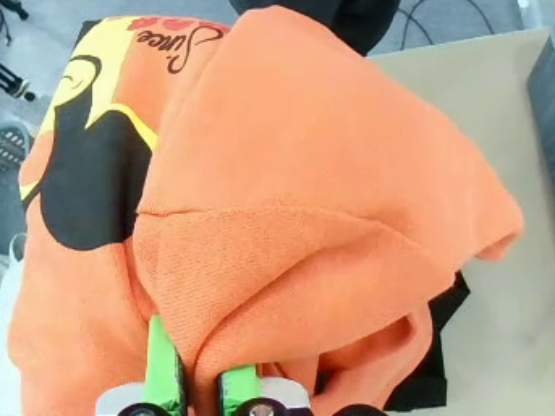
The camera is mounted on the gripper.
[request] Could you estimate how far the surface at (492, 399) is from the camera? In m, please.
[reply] 0.585 meters
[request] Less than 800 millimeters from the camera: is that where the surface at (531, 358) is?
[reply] yes
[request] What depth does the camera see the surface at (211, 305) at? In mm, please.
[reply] 126 millimeters
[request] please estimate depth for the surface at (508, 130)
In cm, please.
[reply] 62.6 centimeters
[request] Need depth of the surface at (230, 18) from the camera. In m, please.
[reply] 1.634 meters
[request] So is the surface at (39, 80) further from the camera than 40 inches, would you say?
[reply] yes
